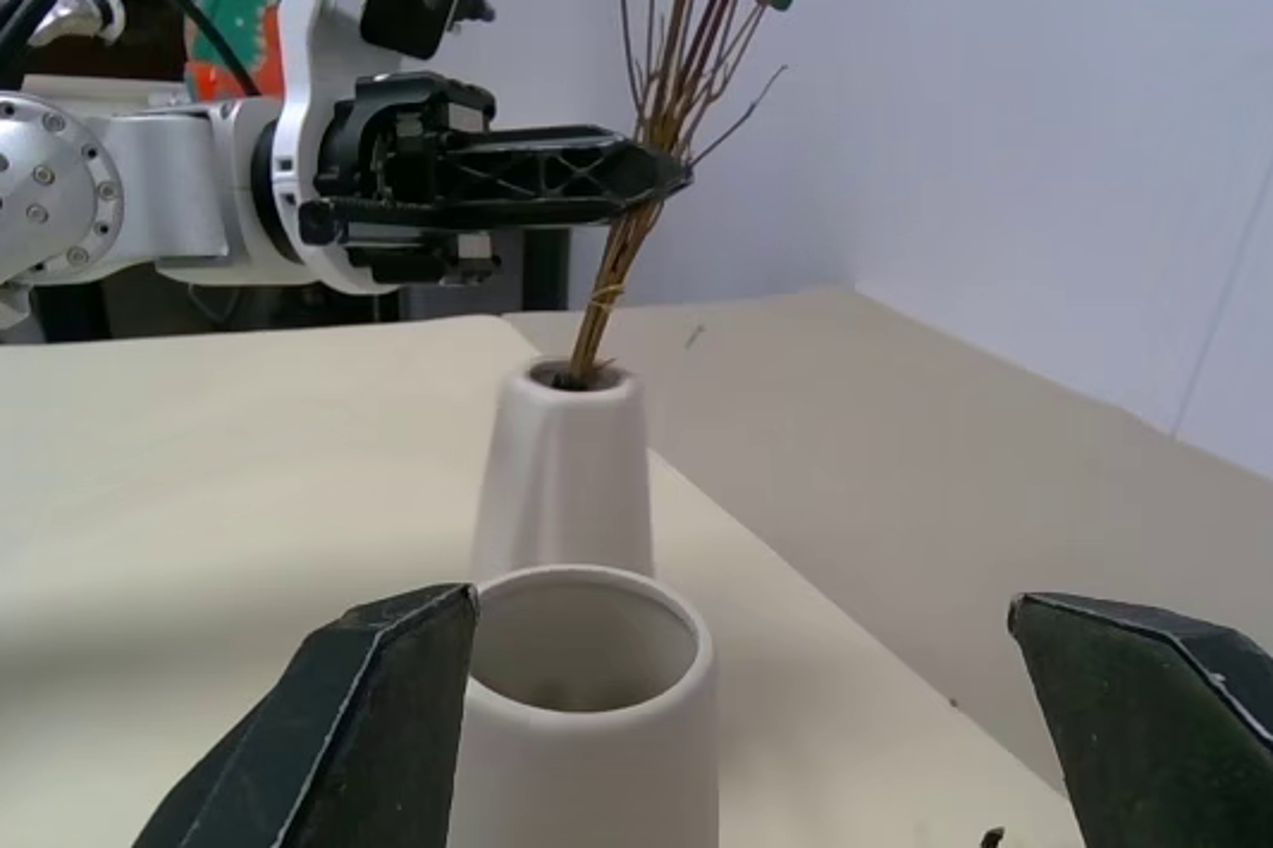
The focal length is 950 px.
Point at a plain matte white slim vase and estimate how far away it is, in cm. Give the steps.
Position in the image: (569, 476)
Opposite edges: (486, 472), (648, 465)
Size in the image = sqrt((648 - 486)^2 + (472 - 465)^2) = 162 px
Actual size ≈ 5.3 cm
Depth = focal length * actual size / size in the image = 950 * 5.3 / 162 = 31.1 cm
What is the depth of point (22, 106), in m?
0.282
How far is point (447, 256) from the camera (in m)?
0.292
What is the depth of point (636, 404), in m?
0.304
